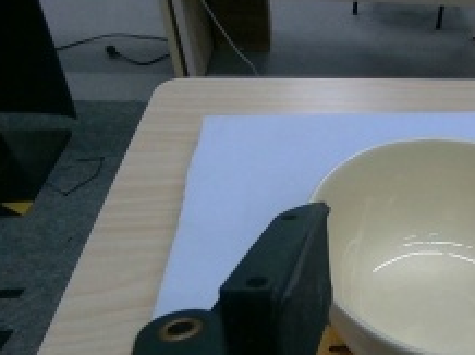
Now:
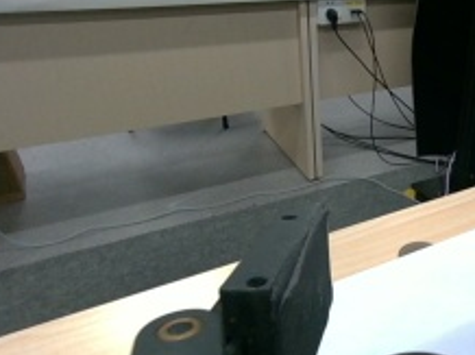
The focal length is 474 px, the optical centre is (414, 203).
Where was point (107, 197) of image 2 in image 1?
[332, 64]
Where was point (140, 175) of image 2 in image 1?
[360, 52]
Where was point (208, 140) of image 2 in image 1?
[421, 35]
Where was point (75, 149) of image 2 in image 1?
[310, 19]
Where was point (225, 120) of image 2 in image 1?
[439, 19]
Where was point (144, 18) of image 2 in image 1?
out of view
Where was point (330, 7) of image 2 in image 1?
out of view
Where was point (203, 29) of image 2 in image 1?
out of view
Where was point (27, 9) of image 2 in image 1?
out of view
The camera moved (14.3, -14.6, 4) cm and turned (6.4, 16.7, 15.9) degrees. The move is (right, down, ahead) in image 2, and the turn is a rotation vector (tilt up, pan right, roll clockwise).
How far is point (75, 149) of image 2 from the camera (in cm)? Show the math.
Match in image 1: (310, 19)
Lens distortion: too large to triangulate
Depth ≈ 197.7 cm
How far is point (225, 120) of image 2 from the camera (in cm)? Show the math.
Match in image 1: (439, 19)
Lens distortion: small
With the camera's turn undone = (439, 19) rotated by (-6.4, -16.7, -15.9) degrees = (257, 90)
Disparity in x = 257 − 225 = 32 px
Pixels from centre = 257 − 414 = -157 px
Depth = (focal length × move right − pixels from centre × move ahead) / disparity = (474 × 14.3 − (-157) × 4) / 32 = (6778.2 − (-628)) / 32 = 7406.2 / 32 = 231.4 cm
